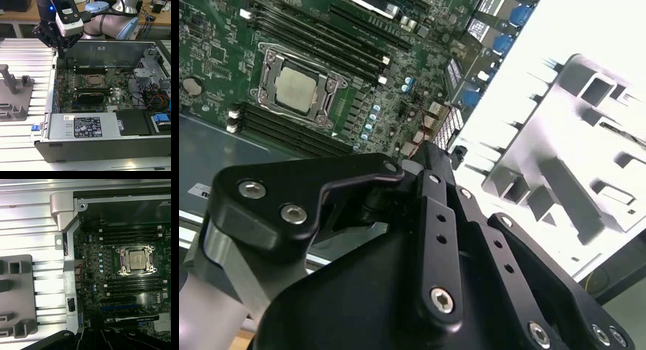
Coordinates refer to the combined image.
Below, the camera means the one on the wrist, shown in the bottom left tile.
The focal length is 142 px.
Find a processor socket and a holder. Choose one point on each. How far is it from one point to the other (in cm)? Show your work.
Processor socket: pixel (137, 260), depth: about 35.3 cm
Holder: pixel (2, 297), depth: about 36.2 cm
Difference in the image plane: about 35.7 cm
Depth difference = 36.2 - 35.3 = 0.9 cm
Straight-line distance = sqrt(difference in the image plane^2 + depth difference^2) = sqrt(35.7^2 + 0.9^2) = 35.7 cm
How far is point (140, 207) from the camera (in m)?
0.250
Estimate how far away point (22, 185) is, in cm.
38.1
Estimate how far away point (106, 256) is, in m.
0.358
